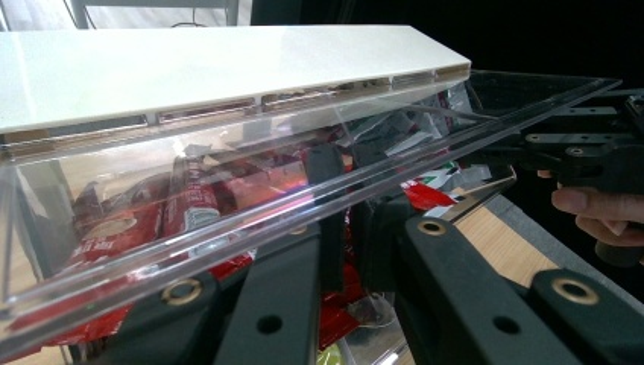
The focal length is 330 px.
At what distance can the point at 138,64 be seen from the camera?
0.133 metres

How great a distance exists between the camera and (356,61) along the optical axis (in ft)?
0.619

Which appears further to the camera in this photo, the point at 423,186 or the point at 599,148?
the point at 599,148

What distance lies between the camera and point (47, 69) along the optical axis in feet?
0.387

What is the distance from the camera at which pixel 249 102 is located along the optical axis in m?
0.143

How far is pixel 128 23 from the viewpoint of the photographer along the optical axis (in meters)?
1.945

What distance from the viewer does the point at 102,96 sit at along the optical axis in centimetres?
11.5

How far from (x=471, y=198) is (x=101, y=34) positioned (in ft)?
0.709

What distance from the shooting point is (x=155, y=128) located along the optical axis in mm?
118

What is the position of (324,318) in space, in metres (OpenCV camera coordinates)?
(0.001, 0.046, 0.111)

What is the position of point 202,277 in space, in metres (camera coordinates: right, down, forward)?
(-0.024, 0.019, 0.065)

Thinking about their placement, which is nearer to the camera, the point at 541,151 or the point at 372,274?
the point at 372,274

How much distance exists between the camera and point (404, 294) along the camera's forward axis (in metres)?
0.078

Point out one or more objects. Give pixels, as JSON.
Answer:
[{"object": "red sachets", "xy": [183, 209]}, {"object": "clear lid", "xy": [424, 133]}]

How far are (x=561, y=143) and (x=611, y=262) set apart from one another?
116mm

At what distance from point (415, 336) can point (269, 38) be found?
0.165 m

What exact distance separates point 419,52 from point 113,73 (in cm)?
18.7

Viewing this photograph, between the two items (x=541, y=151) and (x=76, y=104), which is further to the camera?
(x=541, y=151)
